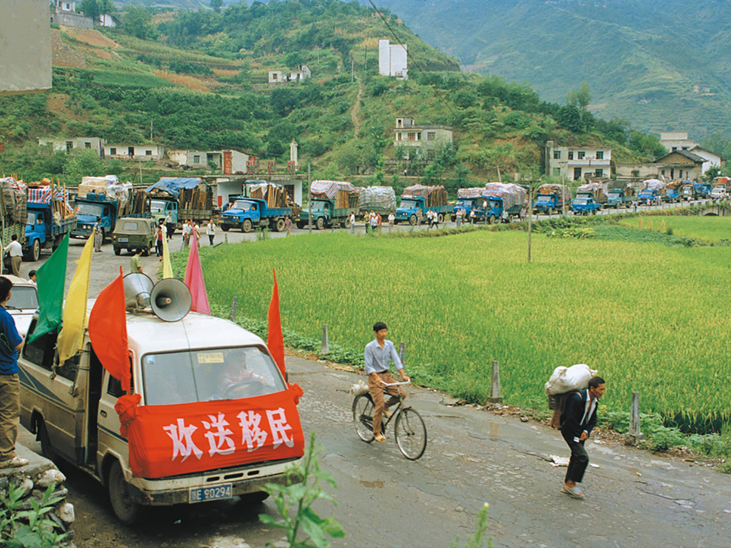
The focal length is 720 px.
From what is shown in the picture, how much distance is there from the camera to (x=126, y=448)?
639 cm

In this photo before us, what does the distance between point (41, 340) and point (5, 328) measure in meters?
2.14

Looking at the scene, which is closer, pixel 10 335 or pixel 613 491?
pixel 10 335

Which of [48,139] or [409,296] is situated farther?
[48,139]

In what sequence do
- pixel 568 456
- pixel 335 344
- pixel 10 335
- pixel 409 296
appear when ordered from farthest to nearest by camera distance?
1. pixel 409 296
2. pixel 335 344
3. pixel 568 456
4. pixel 10 335

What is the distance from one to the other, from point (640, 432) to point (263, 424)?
592 centimetres

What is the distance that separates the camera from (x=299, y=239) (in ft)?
116

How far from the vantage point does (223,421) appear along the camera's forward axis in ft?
21.0

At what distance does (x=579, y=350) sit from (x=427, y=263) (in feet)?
46.2

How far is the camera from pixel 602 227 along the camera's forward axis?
2050 inches

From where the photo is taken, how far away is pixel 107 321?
22.3ft

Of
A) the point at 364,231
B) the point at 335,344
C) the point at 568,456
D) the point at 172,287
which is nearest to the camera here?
the point at 172,287

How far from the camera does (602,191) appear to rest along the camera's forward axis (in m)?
74.2

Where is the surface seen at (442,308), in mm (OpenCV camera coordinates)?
(2001, 881, 18655)

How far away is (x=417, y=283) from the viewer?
22690mm

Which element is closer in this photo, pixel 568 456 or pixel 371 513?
pixel 371 513

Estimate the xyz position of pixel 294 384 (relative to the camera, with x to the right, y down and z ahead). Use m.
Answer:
(-0.70, 1.10, 7.16)

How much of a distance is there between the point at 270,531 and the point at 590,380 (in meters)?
3.65

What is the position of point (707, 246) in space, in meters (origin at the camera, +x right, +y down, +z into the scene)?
(19.89, -1.58, 41.86)

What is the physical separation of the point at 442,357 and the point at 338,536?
1105cm

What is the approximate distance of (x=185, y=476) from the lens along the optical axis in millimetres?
6150

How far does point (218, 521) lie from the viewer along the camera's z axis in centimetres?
665

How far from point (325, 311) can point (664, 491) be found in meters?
11.1
